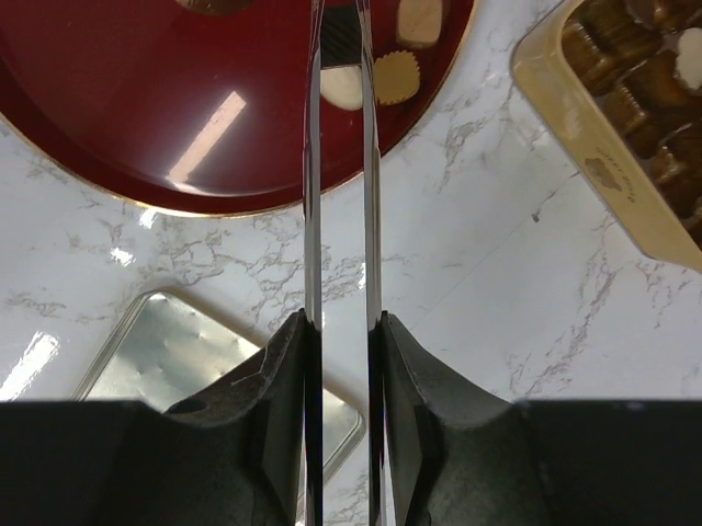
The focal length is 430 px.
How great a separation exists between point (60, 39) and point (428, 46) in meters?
0.215

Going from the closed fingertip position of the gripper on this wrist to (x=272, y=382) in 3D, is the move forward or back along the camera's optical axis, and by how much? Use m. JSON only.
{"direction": "back", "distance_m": 0.062}

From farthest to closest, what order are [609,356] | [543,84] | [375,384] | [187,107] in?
[609,356] > [187,107] > [543,84] > [375,384]

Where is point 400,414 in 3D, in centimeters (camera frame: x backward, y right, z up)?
(-9.2, 1.1, -3.2)

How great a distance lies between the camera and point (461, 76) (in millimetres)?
264

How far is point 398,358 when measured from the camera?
0.334 ft

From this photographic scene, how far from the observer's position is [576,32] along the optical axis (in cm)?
25.2

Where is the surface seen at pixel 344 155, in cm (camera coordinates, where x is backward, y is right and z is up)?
(-26.4, -0.2, 6.7)

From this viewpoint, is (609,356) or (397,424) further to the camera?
(609,356)

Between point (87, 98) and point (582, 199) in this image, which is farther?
point (582, 199)

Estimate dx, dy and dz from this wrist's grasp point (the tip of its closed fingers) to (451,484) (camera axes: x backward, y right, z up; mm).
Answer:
(93, 15, -9)

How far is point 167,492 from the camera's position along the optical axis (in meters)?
0.041

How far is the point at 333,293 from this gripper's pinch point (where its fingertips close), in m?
0.146

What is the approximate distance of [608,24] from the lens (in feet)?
0.772

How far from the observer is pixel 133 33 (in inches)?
9.78

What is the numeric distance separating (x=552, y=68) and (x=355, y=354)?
0.212 metres

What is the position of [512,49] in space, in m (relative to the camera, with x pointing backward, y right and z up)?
(-0.261, 0.100, 0.131)

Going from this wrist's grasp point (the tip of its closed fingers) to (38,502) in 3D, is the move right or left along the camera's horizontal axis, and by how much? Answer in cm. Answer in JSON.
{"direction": "left", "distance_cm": 2.0}

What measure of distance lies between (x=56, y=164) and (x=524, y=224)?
0.955 ft

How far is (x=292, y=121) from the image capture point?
26.2cm

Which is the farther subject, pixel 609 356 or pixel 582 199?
pixel 609 356

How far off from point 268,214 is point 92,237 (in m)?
0.118

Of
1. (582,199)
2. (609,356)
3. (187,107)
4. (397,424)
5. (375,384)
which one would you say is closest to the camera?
(397,424)

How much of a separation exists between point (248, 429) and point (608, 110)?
295 millimetres

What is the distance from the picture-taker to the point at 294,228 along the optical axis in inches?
11.16

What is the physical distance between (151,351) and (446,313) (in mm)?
209

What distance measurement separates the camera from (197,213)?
25.5 centimetres
